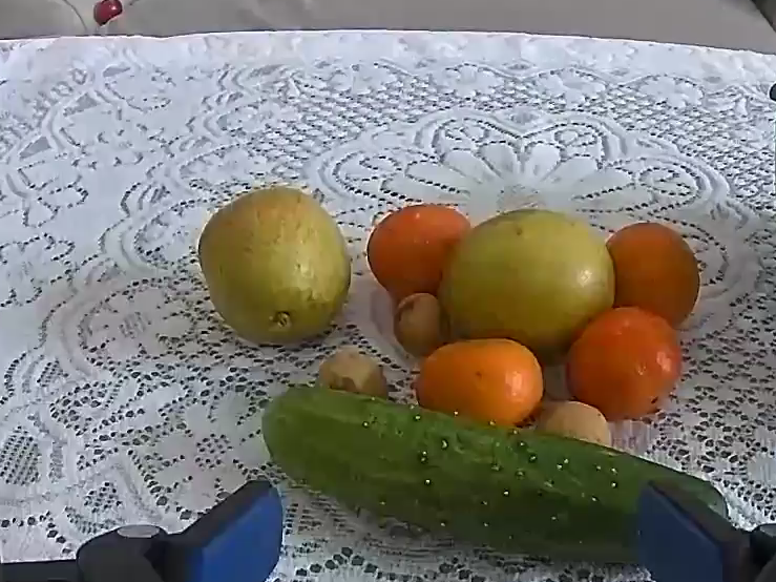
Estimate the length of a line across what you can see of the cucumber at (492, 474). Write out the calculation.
Physical size ~ 3.8 cm
Edges: (478, 544), (502, 426)
Size in pixels = sqrt((502 - 478)**2 + (544 - 426)**2) = 120 px
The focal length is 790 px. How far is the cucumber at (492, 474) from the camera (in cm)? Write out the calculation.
Distance = focal length * physical size / size in pixels = 790 * 3.8 / 120 = 25.0 cm
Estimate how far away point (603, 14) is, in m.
0.70
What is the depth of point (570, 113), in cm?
51.0
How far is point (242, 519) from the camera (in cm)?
12.0
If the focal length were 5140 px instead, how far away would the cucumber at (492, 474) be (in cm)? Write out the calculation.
Distance = focal length * physical size / size in pixels = 5140 * 3.8 / 120 = 162.8 cm
